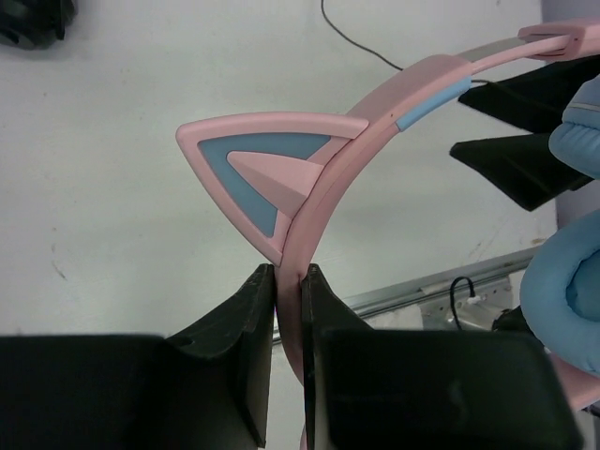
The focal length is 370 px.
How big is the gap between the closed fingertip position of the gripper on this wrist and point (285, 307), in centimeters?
2.7

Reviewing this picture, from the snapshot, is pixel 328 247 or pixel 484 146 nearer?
pixel 484 146

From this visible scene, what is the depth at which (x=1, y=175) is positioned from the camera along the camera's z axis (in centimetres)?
40.1

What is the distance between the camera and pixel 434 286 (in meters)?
0.618

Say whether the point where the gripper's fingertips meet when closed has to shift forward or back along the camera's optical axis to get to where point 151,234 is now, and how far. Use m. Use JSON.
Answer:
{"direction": "forward", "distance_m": 0.310}

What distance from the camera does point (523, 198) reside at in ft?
0.954

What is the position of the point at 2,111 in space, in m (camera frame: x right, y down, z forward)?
(-0.330, -0.130, 0.398)

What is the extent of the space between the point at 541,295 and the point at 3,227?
0.504 m

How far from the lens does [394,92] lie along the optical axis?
103 millimetres

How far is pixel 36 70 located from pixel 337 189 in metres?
0.460

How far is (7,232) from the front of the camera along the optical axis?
15.95 inches

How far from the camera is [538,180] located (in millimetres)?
279

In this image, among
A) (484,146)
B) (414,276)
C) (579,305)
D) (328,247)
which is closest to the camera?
(579,305)

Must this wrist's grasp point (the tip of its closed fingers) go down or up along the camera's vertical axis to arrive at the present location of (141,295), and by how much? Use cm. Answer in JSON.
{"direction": "down", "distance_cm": 6.7}

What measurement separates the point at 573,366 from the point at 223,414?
0.183m

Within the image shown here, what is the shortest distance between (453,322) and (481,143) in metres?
0.425

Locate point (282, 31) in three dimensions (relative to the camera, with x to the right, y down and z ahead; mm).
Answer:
(-28, -274, 503)

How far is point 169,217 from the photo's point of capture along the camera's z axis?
465 millimetres

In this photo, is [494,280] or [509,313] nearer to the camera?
[509,313]

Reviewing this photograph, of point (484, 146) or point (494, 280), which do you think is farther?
point (494, 280)

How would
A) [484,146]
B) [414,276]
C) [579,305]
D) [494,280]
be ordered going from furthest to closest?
[494,280] → [414,276] → [484,146] → [579,305]

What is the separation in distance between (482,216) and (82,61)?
2.110 feet

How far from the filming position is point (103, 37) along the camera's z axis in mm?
428

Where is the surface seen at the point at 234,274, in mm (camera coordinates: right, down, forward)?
(-92, 60, 499)

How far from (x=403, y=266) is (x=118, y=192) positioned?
43.0 centimetres

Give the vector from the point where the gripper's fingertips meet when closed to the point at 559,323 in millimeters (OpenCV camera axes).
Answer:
(121, 26, 13)

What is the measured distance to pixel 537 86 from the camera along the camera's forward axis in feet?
0.979
